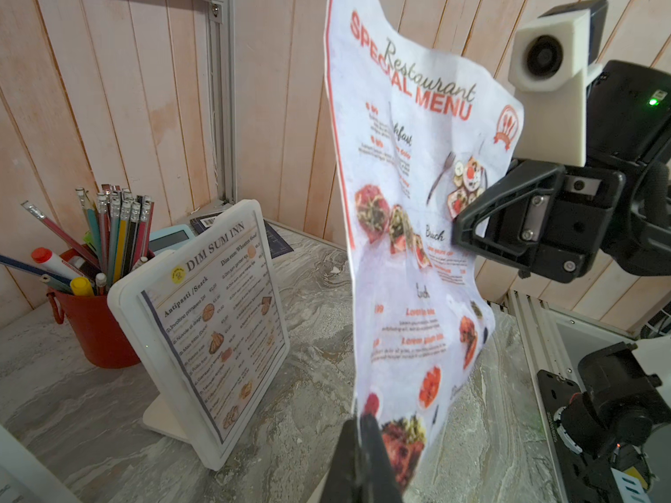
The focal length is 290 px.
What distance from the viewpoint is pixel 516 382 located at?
458 mm

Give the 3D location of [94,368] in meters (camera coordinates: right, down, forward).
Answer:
(-0.288, 0.132, 0.375)

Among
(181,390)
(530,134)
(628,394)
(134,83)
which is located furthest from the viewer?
(134,83)

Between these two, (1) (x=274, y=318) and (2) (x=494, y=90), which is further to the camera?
(1) (x=274, y=318)

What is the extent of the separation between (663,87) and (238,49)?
0.657 meters

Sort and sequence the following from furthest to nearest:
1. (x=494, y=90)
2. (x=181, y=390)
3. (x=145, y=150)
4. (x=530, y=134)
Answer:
(x=145, y=150) → (x=181, y=390) → (x=530, y=134) → (x=494, y=90)

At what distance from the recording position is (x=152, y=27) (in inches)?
19.57

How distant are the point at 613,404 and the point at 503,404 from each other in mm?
134

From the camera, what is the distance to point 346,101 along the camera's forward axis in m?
0.108

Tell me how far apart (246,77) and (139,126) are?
227mm

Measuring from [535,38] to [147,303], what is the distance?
0.291 meters

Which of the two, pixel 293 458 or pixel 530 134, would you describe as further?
pixel 293 458

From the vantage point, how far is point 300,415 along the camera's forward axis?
0.366m

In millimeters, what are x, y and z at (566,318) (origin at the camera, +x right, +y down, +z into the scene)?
(522, 141, 616)

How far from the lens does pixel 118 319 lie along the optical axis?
20.7cm

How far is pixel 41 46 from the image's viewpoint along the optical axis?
0.384 meters

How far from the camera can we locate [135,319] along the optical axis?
21.2cm

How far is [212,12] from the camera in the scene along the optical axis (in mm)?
571

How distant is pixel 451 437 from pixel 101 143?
0.637 m

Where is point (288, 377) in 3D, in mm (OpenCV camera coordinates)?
(-63, 161, 403)

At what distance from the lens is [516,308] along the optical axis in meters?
0.609

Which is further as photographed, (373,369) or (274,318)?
(274,318)

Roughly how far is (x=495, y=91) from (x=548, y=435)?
0.466m
